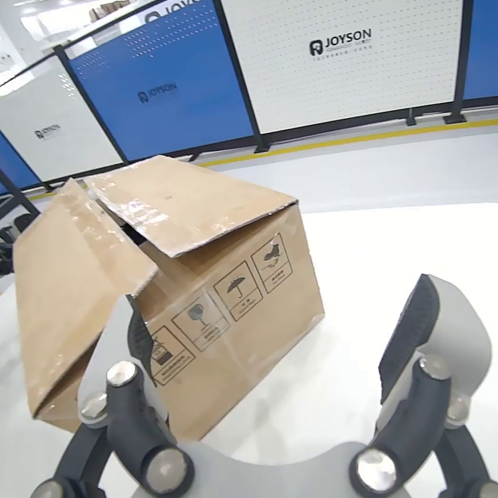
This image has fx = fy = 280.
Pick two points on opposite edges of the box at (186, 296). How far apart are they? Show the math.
Real size ≈ 29.0 cm
Edge pixels: (18, 313), (316, 284)
Size in the image = √((316 − 18)² + (313 − 284)²) = 299 px
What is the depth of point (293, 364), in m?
0.328
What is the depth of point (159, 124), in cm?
251.0
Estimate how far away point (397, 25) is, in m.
1.724
